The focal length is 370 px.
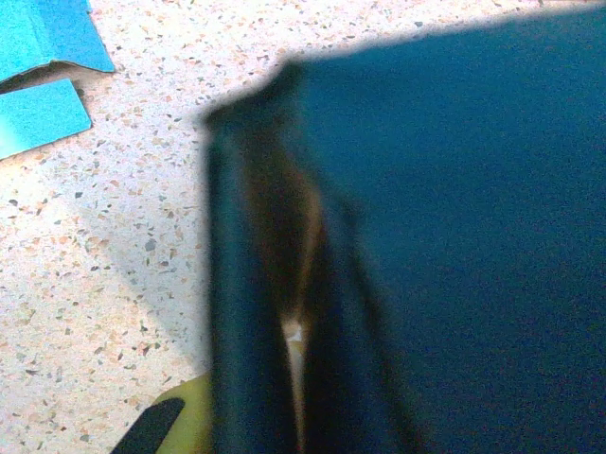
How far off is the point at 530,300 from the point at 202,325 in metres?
0.12

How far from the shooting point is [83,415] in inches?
4.89

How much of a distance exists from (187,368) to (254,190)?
7.3 centimetres

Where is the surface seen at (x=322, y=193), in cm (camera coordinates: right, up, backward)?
(0.8, 1.4, -15.1)

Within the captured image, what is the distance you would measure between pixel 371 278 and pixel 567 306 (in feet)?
0.24

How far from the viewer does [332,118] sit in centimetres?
16.6

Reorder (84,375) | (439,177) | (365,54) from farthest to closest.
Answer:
(365,54) → (439,177) → (84,375)

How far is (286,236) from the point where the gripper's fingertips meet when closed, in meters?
0.06

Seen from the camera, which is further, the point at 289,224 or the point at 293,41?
the point at 293,41

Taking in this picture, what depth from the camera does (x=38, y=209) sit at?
0.15 meters

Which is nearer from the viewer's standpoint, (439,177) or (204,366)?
(204,366)

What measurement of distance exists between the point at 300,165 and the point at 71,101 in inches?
4.11

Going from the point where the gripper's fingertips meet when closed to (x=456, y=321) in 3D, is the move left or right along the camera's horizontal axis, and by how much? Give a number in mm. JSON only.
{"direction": "right", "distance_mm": 53}

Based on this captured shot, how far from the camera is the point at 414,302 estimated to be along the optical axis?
13.3 centimetres

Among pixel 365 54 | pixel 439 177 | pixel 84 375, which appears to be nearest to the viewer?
pixel 84 375

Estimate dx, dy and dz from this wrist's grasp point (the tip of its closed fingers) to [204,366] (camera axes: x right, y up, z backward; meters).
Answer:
(-0.036, -0.016, -0.038)

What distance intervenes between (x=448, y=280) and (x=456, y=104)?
0.09 meters

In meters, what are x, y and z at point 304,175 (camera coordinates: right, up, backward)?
(0.001, 0.021, -0.155)

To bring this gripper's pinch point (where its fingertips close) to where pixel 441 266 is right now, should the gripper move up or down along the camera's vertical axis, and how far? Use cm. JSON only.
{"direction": "up", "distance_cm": 1.9}

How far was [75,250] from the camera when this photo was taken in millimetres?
144

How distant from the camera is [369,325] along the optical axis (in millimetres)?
128

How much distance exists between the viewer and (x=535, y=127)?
6.55 inches

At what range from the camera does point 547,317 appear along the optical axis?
132mm

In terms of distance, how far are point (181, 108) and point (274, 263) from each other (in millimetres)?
84

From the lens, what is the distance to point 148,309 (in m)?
0.14

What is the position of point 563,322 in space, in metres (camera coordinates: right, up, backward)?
(0.094, -0.035, -0.132)
